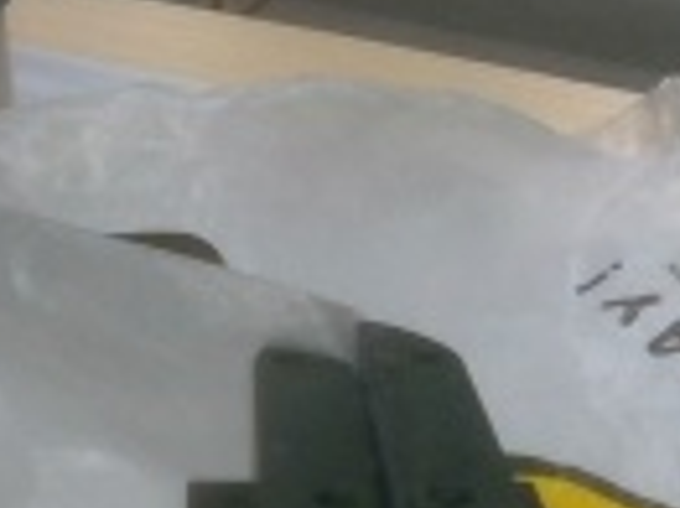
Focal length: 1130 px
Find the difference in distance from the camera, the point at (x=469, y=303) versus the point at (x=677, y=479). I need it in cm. ~5.0 centimetres
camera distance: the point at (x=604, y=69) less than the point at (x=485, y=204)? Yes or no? No
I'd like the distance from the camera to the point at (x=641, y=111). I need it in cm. ~37.4 centimetres
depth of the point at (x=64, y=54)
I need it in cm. ~52.1 centimetres
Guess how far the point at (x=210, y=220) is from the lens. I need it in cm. ~30.8 centimetres
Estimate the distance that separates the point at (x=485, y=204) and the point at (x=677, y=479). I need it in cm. ~10.1 centimetres
